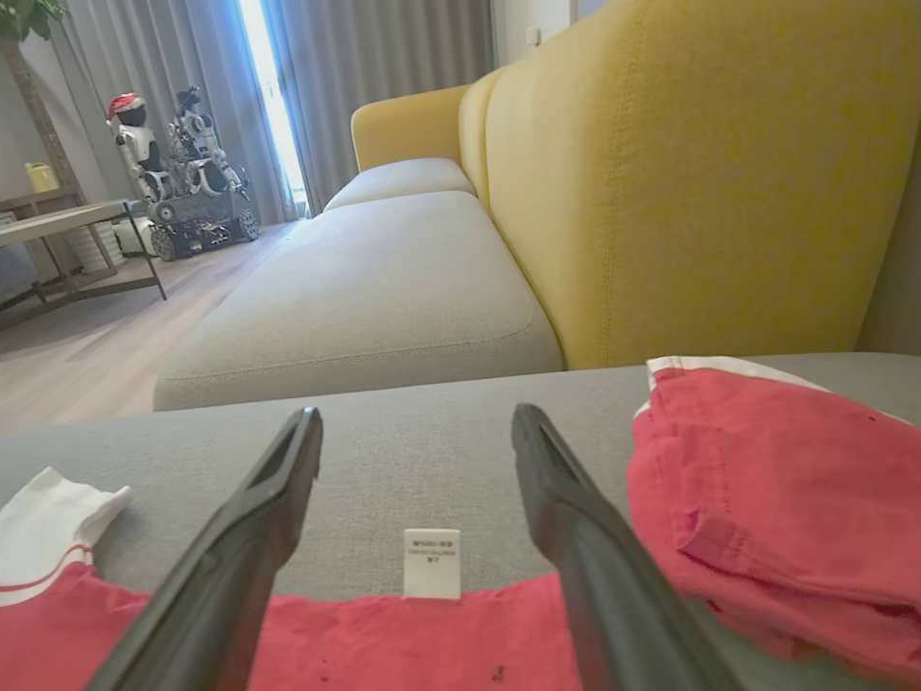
Question: If the yellow backrest at (707, 181) were moved slightly rightward in the frame, would it get farther from the label at (430, 562) in the image?
Answer: yes

Question: If a person looks straight into the lens, is the label at (430, 562) on their left side relative to the yellow backrest at (707, 181)?
Answer: no

Question: If the image is revealed gradually from the bottom up, which of the yellow backrest at (707, 181) or the label at (430, 562) appears last?
Answer: the yellow backrest

Question: Printing this photo line by line beginning at the top, would the yellow backrest at (707, 181) start printing later than the label at (430, 562)?
Answer: no

